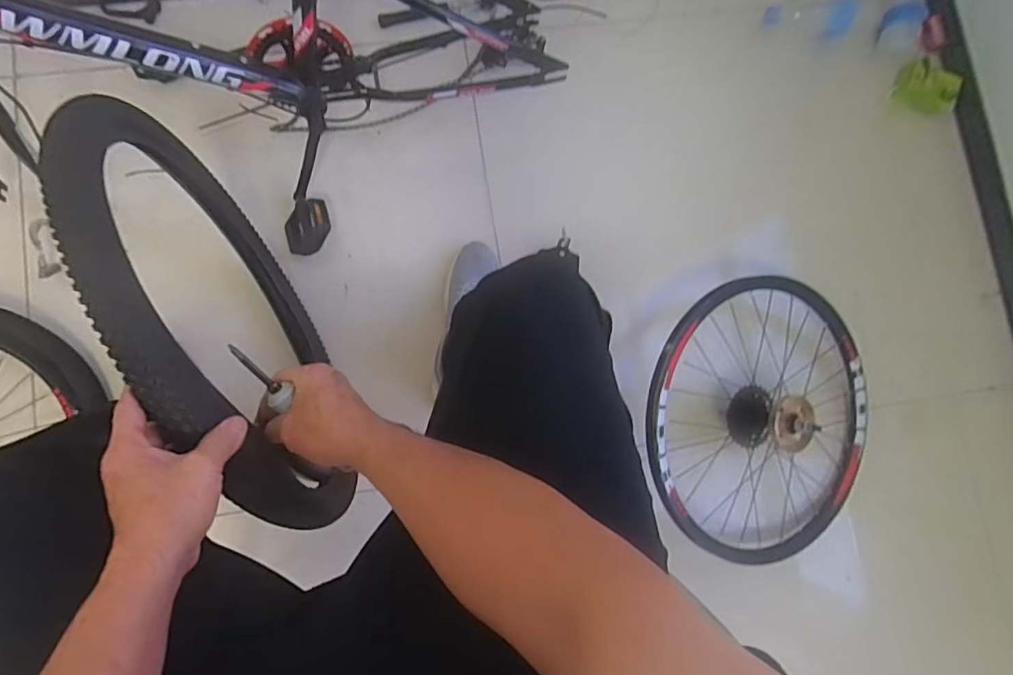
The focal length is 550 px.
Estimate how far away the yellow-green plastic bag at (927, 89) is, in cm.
101.2
